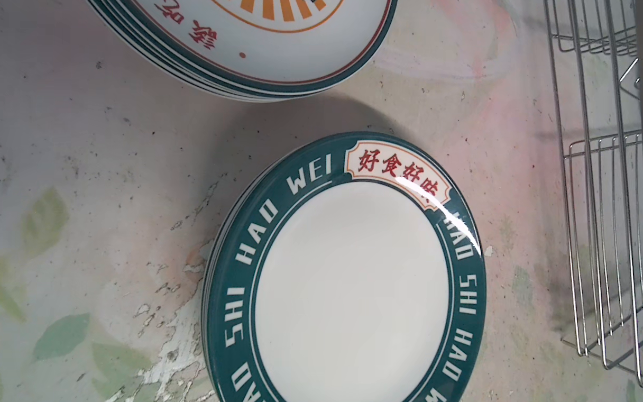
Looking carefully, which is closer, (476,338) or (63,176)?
(63,176)

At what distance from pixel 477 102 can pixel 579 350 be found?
300 millimetres

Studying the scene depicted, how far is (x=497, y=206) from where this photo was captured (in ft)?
1.099

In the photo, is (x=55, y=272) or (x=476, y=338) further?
(x=476, y=338)

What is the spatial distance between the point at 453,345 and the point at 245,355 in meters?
0.158

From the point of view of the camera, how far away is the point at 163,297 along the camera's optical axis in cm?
20.5

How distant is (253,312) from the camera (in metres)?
0.197

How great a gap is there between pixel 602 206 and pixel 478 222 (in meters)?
0.230

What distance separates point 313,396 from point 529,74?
1.164ft

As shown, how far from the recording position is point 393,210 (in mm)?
252

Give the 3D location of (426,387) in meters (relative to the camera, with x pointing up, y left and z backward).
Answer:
(-0.127, -0.077, -0.247)

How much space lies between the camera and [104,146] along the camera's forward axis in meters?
0.196

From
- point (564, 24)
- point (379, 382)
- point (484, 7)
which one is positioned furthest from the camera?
point (564, 24)

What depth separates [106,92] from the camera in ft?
0.649

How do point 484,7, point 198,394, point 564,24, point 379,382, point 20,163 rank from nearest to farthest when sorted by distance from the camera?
point 20,163
point 198,394
point 379,382
point 484,7
point 564,24

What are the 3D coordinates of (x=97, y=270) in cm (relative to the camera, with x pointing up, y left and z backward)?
(-3.4, 11.6, -19.2)

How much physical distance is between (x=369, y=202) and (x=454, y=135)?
12.1 cm

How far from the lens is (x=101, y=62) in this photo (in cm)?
19.8

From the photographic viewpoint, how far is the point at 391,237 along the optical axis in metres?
0.255

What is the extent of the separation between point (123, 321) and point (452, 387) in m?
0.219

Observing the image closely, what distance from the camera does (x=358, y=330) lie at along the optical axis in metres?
0.246

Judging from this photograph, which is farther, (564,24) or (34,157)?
(564,24)

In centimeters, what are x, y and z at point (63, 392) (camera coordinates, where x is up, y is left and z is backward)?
(-9.0, 12.9, -18.2)
